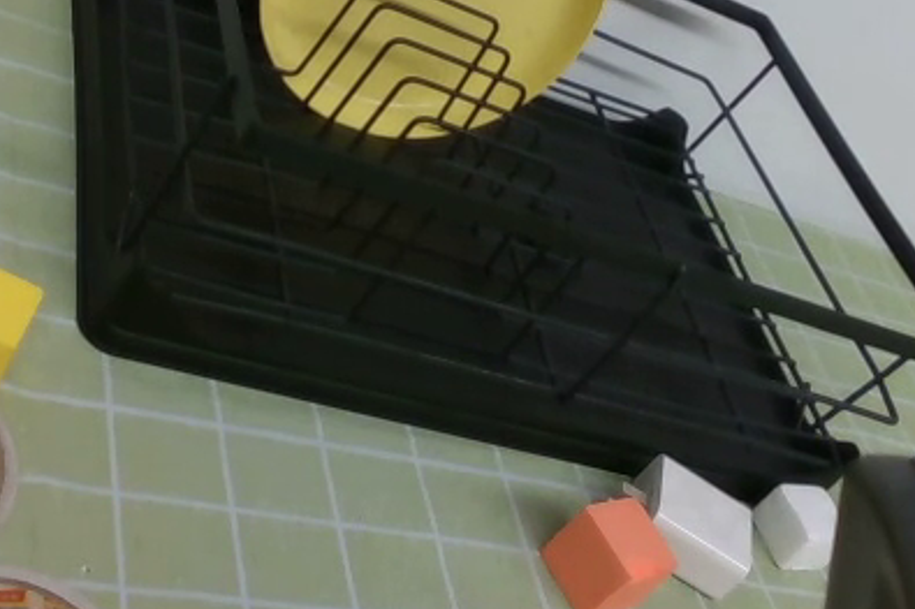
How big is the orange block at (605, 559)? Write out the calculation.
Physical size: about 4.8 cm
Edges: (561, 586), (657, 529)
Apparent size = sqrt((657 - 561)^2 + (586 - 529)^2) = 112 px
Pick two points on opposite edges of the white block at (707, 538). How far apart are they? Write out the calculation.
Physical size: about 5.5 cm
Edges: (647, 500), (748, 565)
Apparent size = sqrt((748 - 647)^2 + (565 - 500)^2) = 120 px
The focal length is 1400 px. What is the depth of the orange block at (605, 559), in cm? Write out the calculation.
Depth = focal length * physical size / apparent size = 1400 * 4.8 / 112 = 60.0 cm
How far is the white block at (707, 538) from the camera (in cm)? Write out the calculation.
Depth = focal length * physical size / apparent size = 1400 * 5.5 / 120 = 64.2 cm
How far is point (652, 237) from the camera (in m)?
0.89
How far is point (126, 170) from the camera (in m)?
0.61
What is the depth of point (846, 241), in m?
1.08
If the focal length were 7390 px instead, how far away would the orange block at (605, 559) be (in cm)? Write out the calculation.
Depth = focal length * physical size / apparent size = 7390 * 4.8 / 112 = 316.7 cm
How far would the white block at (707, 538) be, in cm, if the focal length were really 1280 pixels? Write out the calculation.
Depth = focal length * physical size / apparent size = 1280 * 5.5 / 120 = 58.7 cm
